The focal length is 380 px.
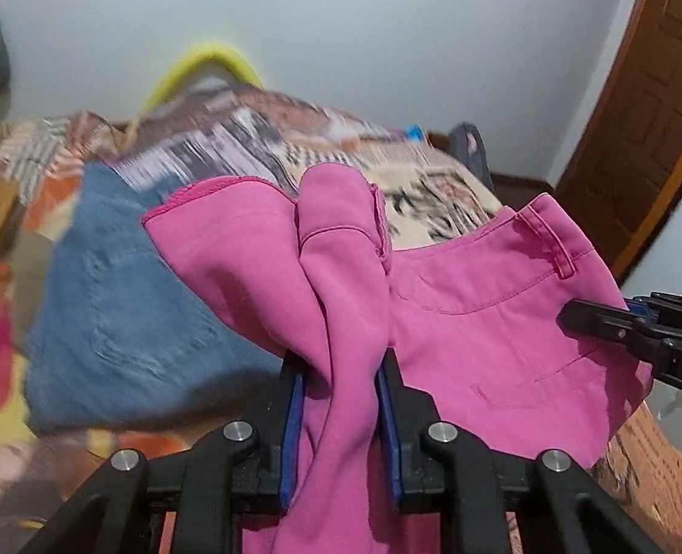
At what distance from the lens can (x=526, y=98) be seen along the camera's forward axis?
65.81 inches

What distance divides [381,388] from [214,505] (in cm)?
5.5

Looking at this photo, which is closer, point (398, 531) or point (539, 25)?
point (398, 531)

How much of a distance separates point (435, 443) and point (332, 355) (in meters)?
0.041

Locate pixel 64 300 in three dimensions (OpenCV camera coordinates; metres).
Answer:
(-0.230, 0.021, 0.250)

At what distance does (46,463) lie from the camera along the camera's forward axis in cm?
18.7

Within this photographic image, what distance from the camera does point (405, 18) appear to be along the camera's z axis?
1240 millimetres

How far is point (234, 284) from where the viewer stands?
0.120 meters

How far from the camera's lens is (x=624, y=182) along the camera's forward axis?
159.2cm

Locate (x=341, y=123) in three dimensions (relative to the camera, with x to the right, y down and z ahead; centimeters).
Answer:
(0.1, -29.4, 68.1)

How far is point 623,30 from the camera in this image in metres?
1.346

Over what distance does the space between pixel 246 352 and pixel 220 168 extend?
35.0 centimetres

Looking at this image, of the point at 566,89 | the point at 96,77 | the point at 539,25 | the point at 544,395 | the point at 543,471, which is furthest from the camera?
the point at 566,89

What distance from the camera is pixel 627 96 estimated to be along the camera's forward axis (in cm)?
145.8

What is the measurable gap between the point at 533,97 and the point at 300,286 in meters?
2.120

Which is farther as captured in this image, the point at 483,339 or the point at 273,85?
the point at 273,85

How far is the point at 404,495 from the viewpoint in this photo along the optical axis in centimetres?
6.4

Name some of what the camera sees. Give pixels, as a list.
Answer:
- panelled wooden door [670, 74]
